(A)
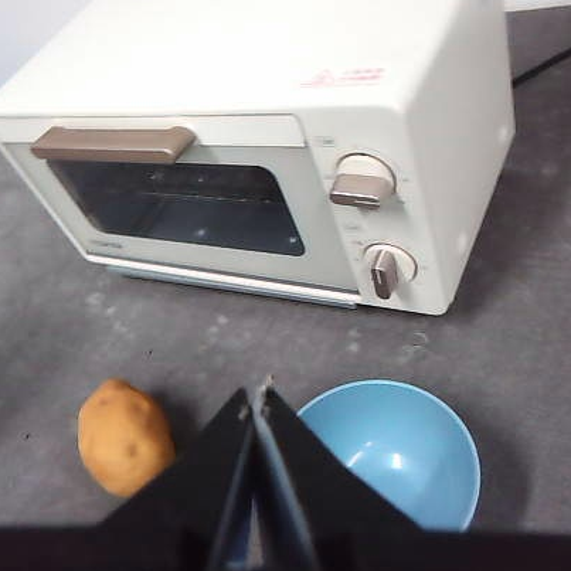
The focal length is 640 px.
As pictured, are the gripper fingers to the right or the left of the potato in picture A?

right

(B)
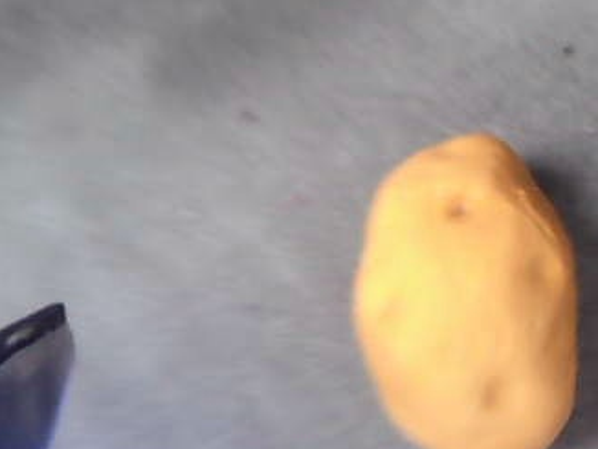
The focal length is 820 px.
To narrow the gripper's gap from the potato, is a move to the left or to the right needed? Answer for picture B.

right

